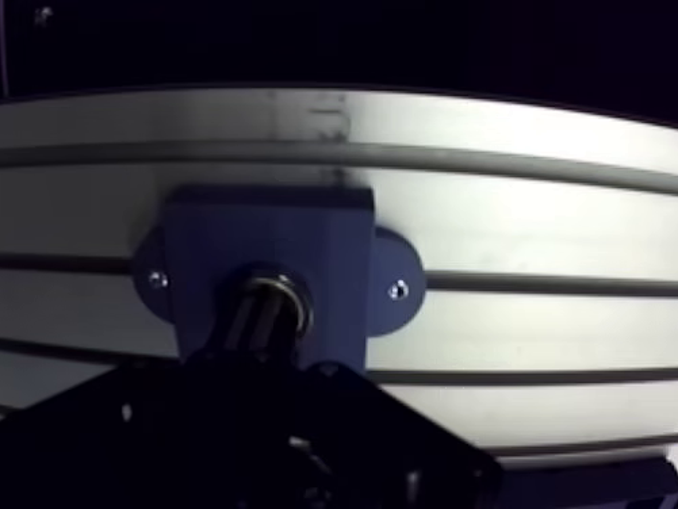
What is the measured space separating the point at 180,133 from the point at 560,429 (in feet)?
0.751

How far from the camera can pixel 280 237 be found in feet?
0.580

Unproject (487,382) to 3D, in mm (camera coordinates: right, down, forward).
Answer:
(70, 60, 232)

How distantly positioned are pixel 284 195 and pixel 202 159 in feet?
0.128

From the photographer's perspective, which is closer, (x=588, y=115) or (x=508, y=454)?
(x=588, y=115)

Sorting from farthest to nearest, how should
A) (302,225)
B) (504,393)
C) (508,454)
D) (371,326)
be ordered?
1. (508,454)
2. (504,393)
3. (371,326)
4. (302,225)

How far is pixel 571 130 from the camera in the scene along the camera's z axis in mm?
180

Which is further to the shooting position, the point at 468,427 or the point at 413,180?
the point at 468,427

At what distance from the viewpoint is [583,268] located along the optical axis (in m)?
0.203

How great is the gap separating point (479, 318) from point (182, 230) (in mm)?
126

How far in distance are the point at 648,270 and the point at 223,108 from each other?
191 mm

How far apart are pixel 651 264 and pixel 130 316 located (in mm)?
235

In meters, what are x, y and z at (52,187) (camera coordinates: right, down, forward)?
(-0.123, -0.029, 0.196)

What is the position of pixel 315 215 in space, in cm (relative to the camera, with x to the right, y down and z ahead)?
(-0.8, -1.3, 17.4)

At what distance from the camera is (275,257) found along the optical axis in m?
0.180

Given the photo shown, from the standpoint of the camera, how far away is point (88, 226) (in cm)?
20.4

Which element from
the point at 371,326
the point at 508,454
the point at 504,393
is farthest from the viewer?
the point at 508,454

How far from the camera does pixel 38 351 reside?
23.6 centimetres

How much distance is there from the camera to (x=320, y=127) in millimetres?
185

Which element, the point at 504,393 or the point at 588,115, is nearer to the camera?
the point at 588,115

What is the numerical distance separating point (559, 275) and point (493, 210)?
0.048 metres

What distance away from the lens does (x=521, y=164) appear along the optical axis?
0.630 ft

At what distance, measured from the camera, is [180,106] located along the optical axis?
0.598ft
